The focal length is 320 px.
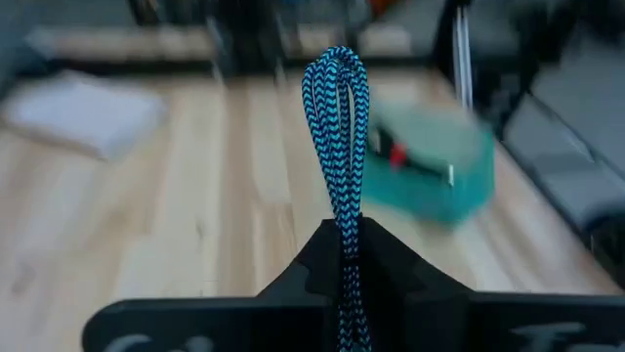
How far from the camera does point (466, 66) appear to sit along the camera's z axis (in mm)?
552

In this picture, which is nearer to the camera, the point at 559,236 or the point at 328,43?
the point at 559,236

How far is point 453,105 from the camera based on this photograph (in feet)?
1.77

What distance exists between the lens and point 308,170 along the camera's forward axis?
0.41m

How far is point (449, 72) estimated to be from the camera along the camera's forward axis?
605 mm

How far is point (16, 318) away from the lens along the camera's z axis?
0.27 metres

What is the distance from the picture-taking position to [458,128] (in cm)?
39.5

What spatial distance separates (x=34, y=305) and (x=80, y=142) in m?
0.22

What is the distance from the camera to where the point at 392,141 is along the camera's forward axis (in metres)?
0.39

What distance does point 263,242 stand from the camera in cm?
33.0

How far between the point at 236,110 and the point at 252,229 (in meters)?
0.22

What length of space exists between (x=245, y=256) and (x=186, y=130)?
22.5cm

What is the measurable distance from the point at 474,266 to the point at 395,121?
0.20 m

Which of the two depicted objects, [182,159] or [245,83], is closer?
[182,159]

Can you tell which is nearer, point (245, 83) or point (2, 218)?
point (2, 218)

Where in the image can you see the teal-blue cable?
[338,137]

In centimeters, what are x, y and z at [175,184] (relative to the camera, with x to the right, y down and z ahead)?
(-16.8, 0.6, 37.8)

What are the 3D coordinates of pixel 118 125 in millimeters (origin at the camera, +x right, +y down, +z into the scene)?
(-269, -73, 428)
